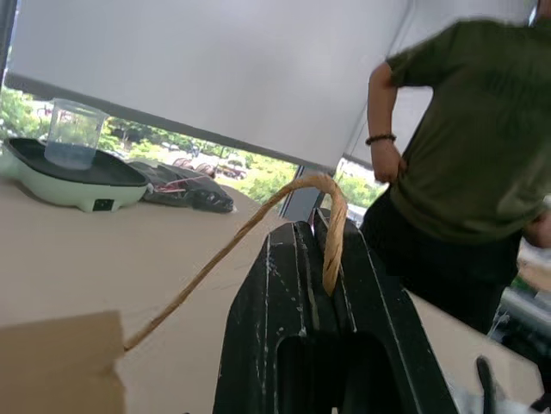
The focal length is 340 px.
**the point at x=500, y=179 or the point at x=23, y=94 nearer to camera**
point at x=23, y=94

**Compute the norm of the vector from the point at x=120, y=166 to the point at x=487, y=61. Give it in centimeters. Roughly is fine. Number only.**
90

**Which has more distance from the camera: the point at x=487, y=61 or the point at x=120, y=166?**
point at x=487, y=61

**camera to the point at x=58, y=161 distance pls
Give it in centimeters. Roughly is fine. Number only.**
50

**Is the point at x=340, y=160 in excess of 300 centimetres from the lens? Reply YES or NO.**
NO

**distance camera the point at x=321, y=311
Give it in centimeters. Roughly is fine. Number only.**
6

